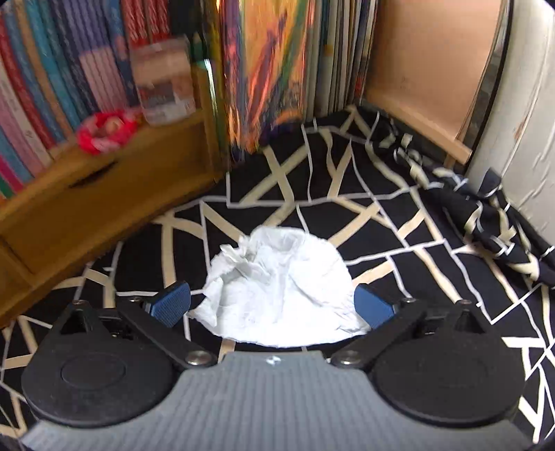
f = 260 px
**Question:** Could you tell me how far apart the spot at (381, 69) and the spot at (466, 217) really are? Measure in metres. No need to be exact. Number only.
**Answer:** 0.20

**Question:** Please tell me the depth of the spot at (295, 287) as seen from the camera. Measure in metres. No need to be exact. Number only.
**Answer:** 0.17

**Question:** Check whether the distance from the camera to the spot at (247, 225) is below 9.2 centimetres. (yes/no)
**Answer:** No

